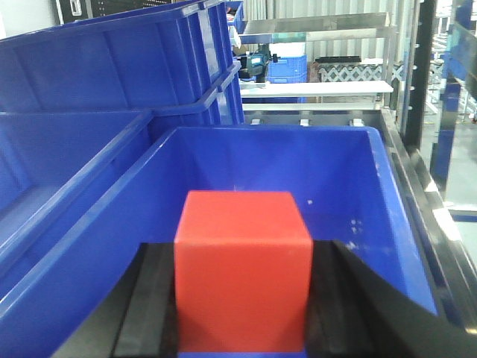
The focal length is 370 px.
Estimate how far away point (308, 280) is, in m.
0.097
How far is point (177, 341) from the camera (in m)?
0.097
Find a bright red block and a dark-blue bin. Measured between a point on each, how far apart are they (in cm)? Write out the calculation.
Bright red block: at (244, 242), depth ~ 9.1 cm
Dark-blue bin: at (335, 169), depth ~ 63.1 cm
Difference in the image plane ~ 16.4 cm
Depth difference = 63.1 - 9.1 = 54.0 cm
Straight-line distance = sqrt(difference in the image plane**2 + depth difference**2) = sqrt(16.4**2 + 54.0**2) = 56.4 cm
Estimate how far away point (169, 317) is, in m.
0.086
